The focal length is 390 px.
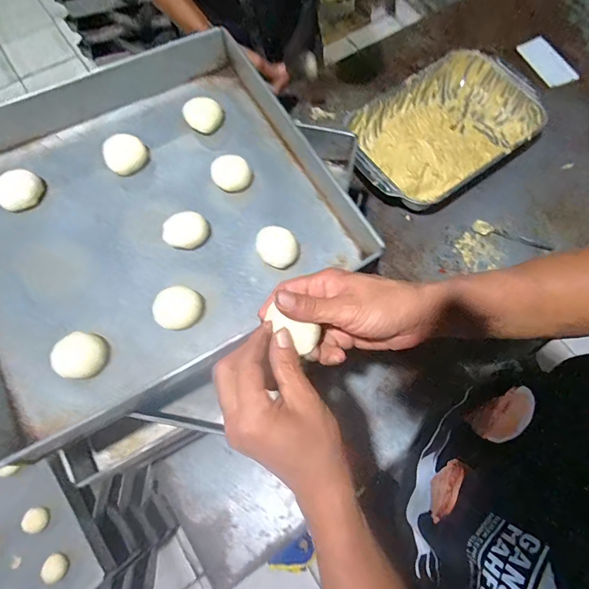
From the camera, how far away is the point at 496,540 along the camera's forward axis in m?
0.219

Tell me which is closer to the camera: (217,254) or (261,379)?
(261,379)

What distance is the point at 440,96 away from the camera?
900mm

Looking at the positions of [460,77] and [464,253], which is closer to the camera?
[464,253]

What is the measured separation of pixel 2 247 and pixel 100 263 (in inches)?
4.71

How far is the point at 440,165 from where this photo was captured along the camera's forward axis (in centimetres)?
80.8

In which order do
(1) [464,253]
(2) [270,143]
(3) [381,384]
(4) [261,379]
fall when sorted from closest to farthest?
(4) [261,379]
(2) [270,143]
(3) [381,384]
(1) [464,253]

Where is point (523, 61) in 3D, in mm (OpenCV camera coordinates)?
(608, -612, 1003)

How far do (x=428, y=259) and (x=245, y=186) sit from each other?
38.9cm

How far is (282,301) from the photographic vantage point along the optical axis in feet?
1.016

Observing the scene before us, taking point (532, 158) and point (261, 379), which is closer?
point (261, 379)

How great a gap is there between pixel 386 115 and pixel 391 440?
0.679 metres

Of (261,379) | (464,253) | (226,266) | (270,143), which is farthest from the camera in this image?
(464,253)

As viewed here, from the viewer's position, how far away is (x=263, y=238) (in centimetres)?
50.6

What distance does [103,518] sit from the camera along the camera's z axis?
3.180 feet

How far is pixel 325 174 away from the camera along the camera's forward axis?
0.506 meters

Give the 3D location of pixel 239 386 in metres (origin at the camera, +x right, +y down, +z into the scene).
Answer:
(-0.039, 0.068, 0.292)

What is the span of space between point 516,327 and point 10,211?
0.630 meters

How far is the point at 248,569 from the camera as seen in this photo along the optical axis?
1.921ft

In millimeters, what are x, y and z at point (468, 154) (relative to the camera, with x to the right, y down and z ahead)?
(380, -302, 825)

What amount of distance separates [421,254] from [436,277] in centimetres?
5.4

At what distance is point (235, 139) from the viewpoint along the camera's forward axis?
603mm

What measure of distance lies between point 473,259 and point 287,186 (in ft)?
1.376
